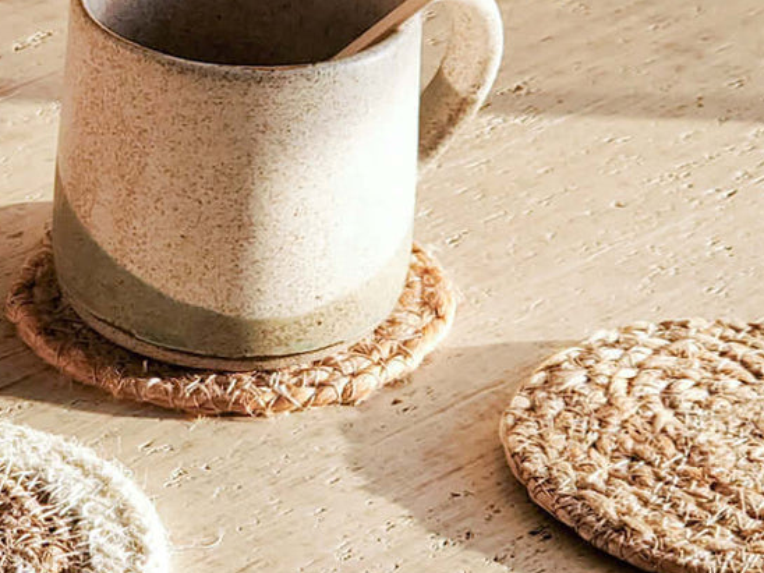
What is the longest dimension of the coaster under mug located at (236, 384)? Estimated 0.099 metres.
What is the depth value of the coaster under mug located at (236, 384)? 0.841 metres.
